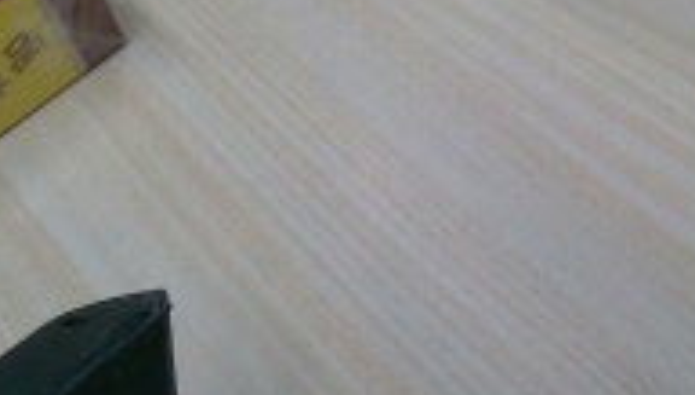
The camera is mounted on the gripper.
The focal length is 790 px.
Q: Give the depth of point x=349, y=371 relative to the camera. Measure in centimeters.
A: 12.5 cm
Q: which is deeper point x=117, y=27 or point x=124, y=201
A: point x=117, y=27
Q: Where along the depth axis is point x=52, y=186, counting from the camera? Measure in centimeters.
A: 15.7 cm
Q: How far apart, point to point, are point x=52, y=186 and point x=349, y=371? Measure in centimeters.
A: 6.9 cm
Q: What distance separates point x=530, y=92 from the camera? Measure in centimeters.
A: 15.5 cm
